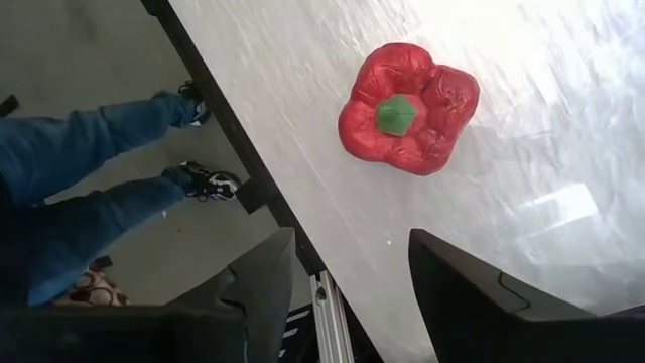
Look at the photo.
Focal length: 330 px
- the lumpy red pepper grip opening: 5.9cm
- distance from camera to the lumpy red pepper: 16.6cm
